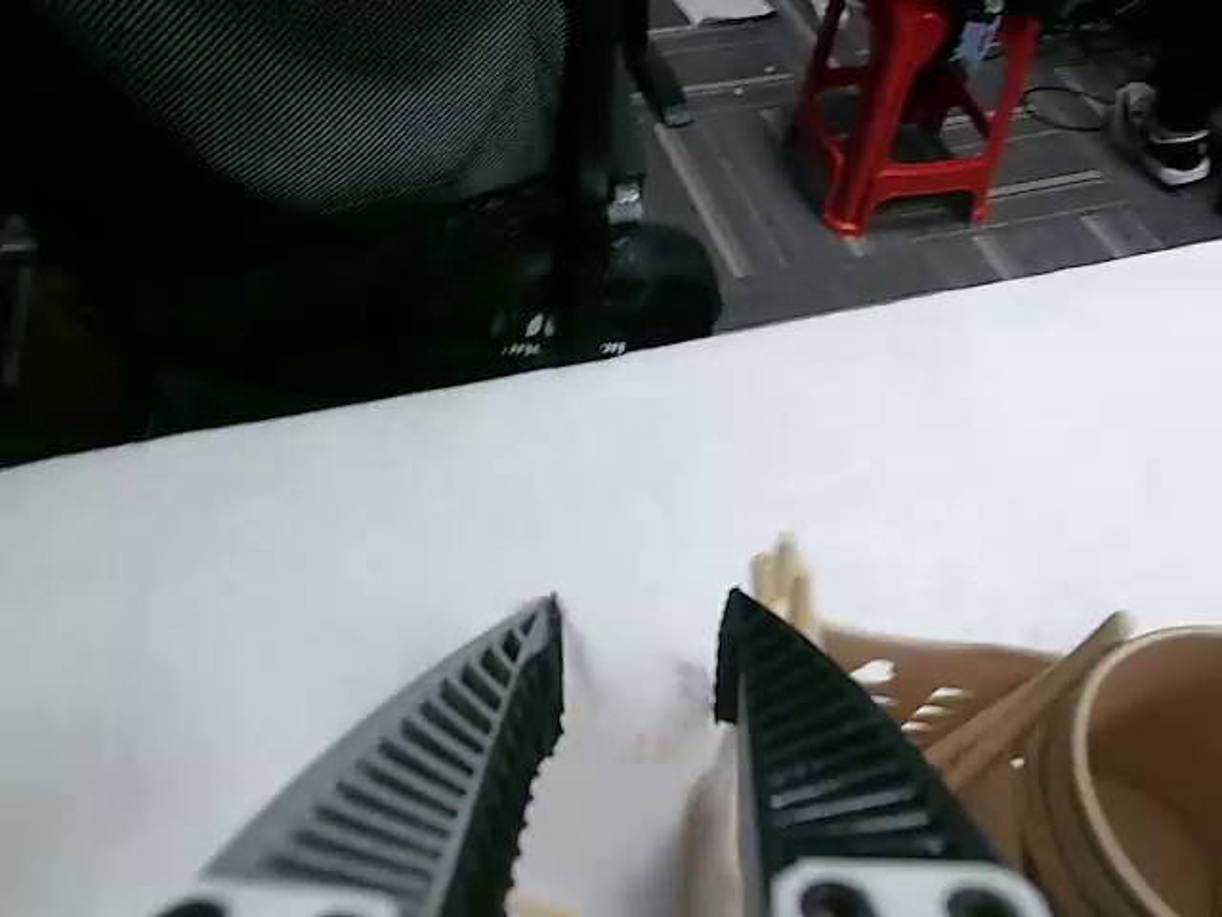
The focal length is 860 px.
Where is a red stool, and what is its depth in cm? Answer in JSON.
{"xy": [909, 29], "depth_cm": 127.4}
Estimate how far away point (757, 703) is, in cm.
10.3
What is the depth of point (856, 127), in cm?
147.7
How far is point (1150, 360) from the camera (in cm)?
47.1
